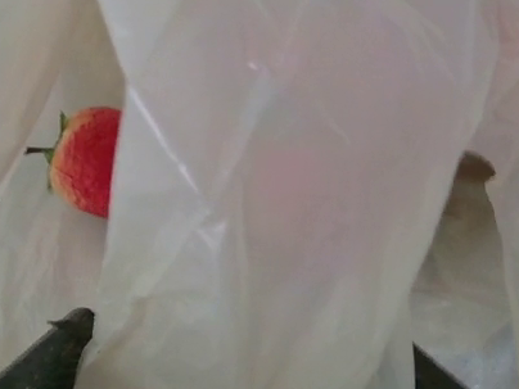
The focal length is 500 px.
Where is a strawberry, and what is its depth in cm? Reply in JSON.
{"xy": [85, 162], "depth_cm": 23.4}
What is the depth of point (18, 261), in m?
0.29
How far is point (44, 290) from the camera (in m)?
0.27
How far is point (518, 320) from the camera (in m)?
0.19
